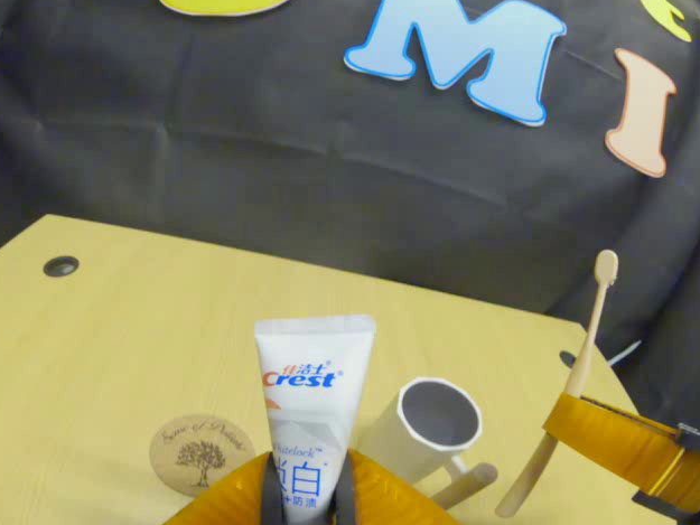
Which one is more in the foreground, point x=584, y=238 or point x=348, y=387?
point x=348, y=387
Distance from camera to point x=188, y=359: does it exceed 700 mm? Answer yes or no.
no
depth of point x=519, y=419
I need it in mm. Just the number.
441
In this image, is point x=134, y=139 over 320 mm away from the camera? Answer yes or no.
yes
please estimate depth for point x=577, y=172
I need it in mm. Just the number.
670
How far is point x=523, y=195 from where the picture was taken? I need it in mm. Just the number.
707
